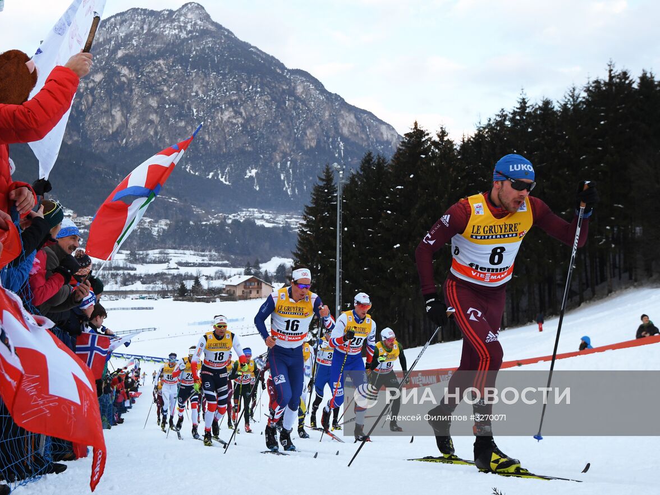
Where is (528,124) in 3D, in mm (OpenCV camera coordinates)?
(13266, -8209, 39363)

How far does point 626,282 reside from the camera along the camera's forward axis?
37391 millimetres

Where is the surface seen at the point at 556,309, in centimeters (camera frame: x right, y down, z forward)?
(1352, 370, 3520)

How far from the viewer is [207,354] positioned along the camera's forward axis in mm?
11604

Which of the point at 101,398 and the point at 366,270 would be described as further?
the point at 366,270

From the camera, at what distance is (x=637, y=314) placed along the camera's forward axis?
21977 mm

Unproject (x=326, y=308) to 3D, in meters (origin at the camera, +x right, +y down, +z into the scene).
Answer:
(-0.05, 0.95, 9.29)

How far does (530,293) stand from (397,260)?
8536 millimetres

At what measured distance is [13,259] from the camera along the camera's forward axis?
332 cm

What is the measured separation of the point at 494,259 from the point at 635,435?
4049 millimetres

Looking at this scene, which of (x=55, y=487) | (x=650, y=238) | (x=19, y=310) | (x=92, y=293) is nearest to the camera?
(x=19, y=310)

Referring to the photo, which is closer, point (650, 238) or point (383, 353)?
point (383, 353)

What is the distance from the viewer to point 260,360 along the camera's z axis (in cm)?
1513

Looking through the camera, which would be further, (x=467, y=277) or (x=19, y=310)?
(x=467, y=277)

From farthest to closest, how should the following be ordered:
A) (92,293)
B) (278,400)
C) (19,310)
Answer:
(278,400)
(92,293)
(19,310)

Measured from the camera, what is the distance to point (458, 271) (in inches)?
194

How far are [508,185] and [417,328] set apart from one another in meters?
36.1

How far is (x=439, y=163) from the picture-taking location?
1372 inches

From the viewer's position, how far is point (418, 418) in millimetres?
12118

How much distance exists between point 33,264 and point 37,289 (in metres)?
0.22

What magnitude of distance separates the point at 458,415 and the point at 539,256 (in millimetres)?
27552

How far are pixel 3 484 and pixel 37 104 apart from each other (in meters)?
2.51

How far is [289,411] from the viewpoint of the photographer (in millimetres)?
8359
